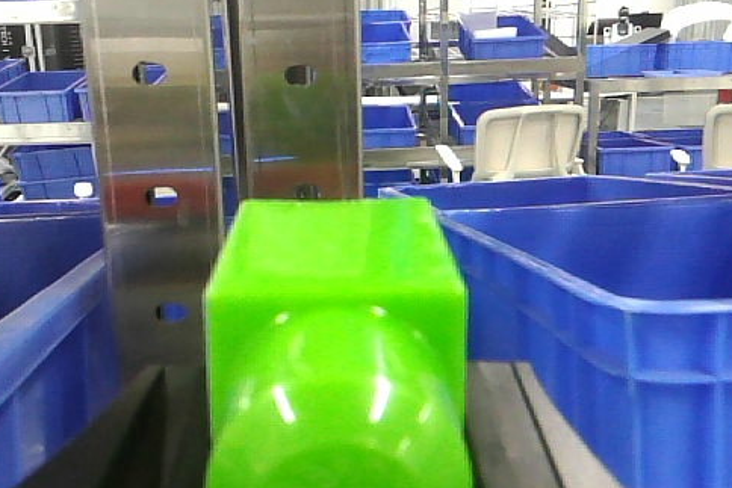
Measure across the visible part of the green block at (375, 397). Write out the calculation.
True span ≈ 3.3 cm
Edges: (209, 397), (465, 397)
Span in pixels = 465 - 209 = 256 px
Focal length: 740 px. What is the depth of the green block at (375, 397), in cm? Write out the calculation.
Distance from the camera = focal length × true span / span in pixels = 740 × 3.3 / 256 = 9.5 cm
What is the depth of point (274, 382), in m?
0.08
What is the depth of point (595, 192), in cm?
91.2
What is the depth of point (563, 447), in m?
0.09
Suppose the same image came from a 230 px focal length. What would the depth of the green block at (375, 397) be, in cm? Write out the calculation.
Distance from the camera = focal length × true span / span in pixels = 230 × 3.3 / 256 = 3.0 cm
